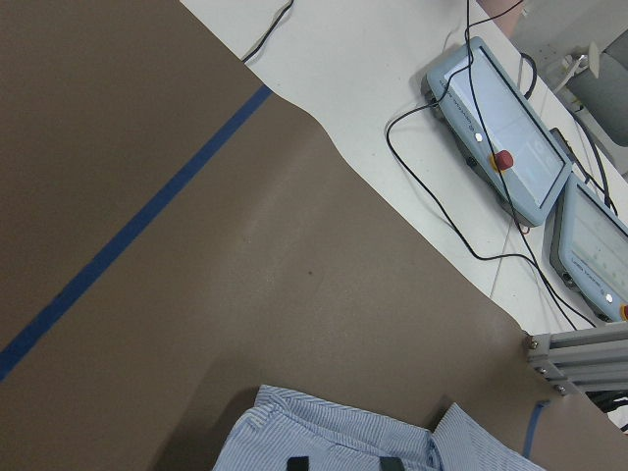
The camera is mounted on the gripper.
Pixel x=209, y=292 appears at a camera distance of 30.8 cm.
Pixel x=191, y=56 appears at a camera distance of 36.2 cm.
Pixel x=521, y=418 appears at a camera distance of 43.8 cm.
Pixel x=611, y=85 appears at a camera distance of 168.3 cm.
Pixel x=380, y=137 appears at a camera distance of 62.2 cm.
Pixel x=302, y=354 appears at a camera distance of 33.2 cm.
